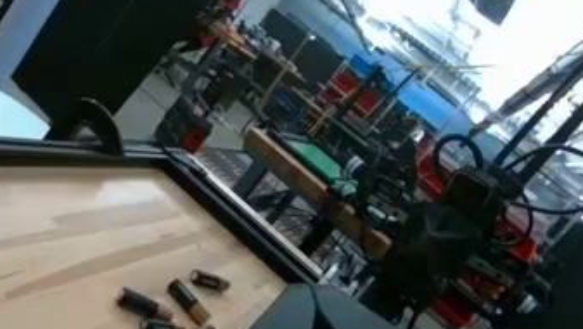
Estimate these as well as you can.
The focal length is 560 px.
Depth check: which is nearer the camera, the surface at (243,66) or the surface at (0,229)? The surface at (0,229)
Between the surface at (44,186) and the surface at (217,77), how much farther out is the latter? 379 cm
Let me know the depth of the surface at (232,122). 438 cm
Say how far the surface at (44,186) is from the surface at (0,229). 11 cm
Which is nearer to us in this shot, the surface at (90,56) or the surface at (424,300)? The surface at (424,300)
